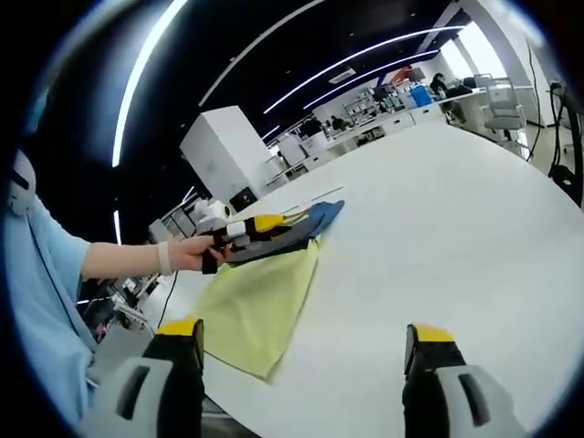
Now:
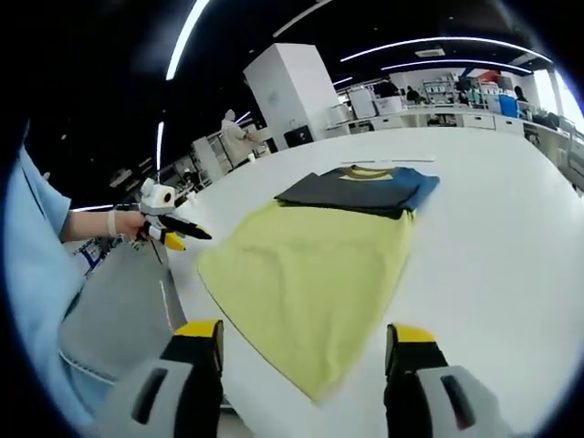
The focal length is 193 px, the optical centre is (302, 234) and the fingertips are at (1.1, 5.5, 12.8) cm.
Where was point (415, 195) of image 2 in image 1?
[321, 224]
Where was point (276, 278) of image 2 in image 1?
[236, 318]
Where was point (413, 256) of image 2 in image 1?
[318, 274]
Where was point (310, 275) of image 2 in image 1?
[255, 308]
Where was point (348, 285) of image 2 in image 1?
[276, 306]
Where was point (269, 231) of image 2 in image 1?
[226, 288]
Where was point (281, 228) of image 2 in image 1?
[233, 284]
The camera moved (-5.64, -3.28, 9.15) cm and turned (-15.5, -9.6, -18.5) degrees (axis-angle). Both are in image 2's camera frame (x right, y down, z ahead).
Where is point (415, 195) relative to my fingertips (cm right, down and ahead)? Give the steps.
Match in image 1: (321, 224)
Lens distortion: too large to triangulate
Depth by eye ≈ 25.5 cm
Right of the camera ≈ 17.4 cm
Down from the camera ≈ -6.0 cm
From the fingertips = (right, down, depth) − fingertips = (17.4, -6.0, 25.5) − (1.1, 5.5, 12.8) = (16.3, -11.5, 12.7) cm
Between the fingers? no
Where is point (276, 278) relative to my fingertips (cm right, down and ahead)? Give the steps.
Match in image 1: (236, 318)
Lens distortion: too large to triangulate
Depth by eye ≈ 23.3 cm
Right of the camera = (x − centre x) × depth ÷ focal length = (276 − 302) × 23.3 ÷ 193 = -3.1 cm
Down from the camera = (y − centre y) × depth ÷ focal length = (278 − 234) × 23.3 ÷ 193 = 5.3 cm
From the fingertips = (right, down, depth) − fingertips = (-3.1, 5.3, 23.3) − (1.1, 5.5, 12.8) = (-4.2, -0.2, 10.5) cm
Between the fingers? no
